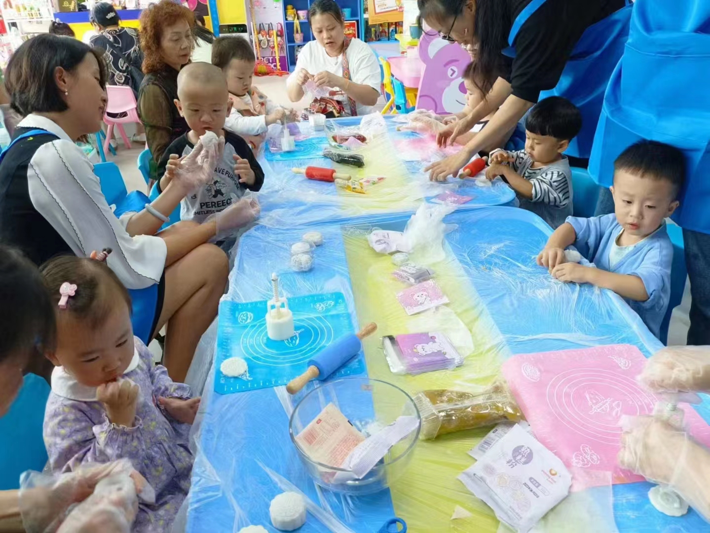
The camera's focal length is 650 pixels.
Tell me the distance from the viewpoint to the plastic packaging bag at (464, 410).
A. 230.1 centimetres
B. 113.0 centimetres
B
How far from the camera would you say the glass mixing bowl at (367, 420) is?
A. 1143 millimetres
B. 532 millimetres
A
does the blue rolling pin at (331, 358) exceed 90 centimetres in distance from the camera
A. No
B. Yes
B
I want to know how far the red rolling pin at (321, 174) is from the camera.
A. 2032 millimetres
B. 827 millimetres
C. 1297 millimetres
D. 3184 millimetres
A
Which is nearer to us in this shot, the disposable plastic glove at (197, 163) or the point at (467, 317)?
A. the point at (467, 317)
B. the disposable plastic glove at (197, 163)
A
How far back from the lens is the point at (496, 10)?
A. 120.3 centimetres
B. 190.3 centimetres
B
